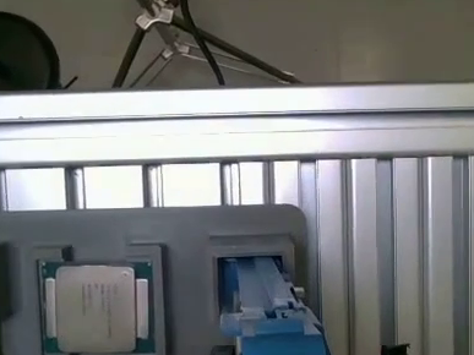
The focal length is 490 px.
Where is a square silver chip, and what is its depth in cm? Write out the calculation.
Pixel: (94, 294)
Opposite edges: (95, 266), (95, 351)
Size in pixels = 351 - 266 = 85 px
Real size ≈ 4.2 cm
Distance from the camera = focal length × real size / size in pixels = 490 × 4.2 / 85 = 24.2 cm
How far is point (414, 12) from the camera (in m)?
1.069
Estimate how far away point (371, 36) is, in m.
1.063
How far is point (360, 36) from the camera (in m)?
1.062
